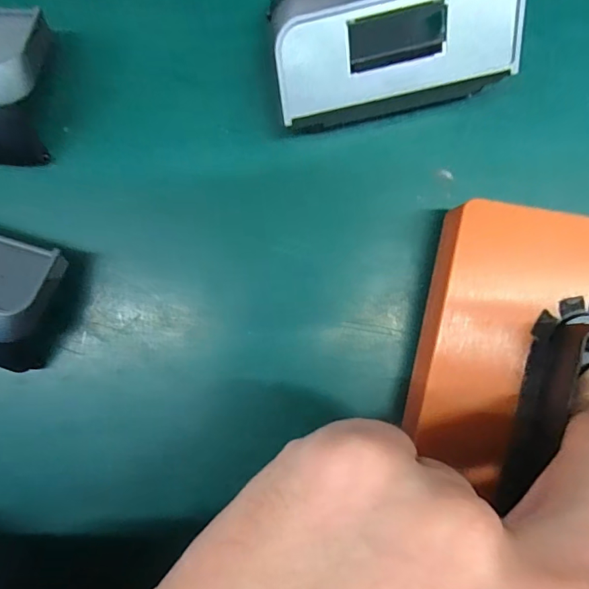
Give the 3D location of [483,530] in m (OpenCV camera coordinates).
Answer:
(0.033, 0.042, 0.079)

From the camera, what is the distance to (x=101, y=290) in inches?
6.24

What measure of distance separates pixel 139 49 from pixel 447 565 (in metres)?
0.186

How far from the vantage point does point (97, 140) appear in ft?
0.531

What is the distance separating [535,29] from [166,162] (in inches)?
5.50

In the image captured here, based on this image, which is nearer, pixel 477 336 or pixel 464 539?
pixel 464 539

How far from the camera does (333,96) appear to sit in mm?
148

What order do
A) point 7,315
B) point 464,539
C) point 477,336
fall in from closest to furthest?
point 464,539 < point 7,315 < point 477,336

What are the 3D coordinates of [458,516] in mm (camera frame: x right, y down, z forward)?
(29, 40, 79)

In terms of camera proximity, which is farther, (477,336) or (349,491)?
(477,336)

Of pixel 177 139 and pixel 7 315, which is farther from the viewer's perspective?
pixel 177 139

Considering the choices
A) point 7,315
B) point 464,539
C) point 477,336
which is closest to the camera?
point 464,539

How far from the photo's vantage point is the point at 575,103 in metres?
0.176

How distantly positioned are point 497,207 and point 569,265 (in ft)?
0.097

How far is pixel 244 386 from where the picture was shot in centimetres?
16.1

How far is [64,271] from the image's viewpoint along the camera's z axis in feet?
0.481

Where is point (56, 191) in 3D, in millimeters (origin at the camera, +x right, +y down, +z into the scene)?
(-92, -39, 156)

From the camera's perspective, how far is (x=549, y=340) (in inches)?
5.95

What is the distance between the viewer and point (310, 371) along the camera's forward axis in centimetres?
16.7

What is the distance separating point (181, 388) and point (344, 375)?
6.3 centimetres

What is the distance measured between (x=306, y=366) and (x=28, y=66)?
0.467ft

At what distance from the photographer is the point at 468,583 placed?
7.5 cm
